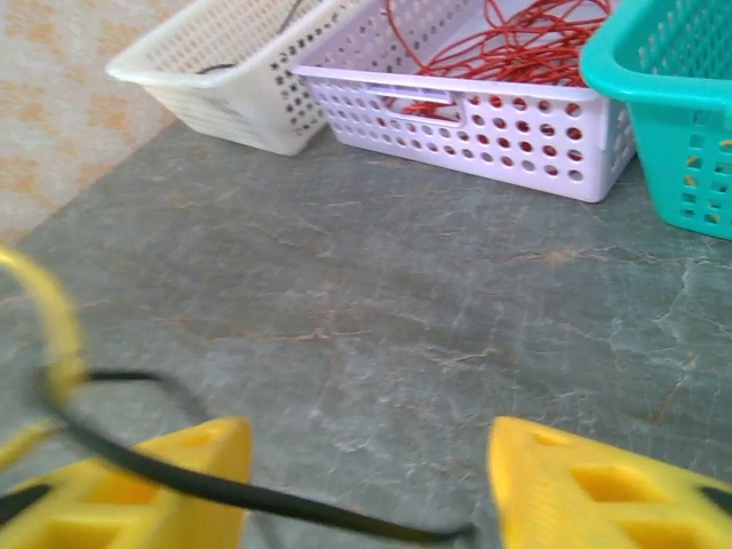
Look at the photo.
gripper line-up move for the teal basket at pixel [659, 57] - 13.9 cm to the right, 7.1 cm up
end effector to the teal basket axial - 16.8 cm
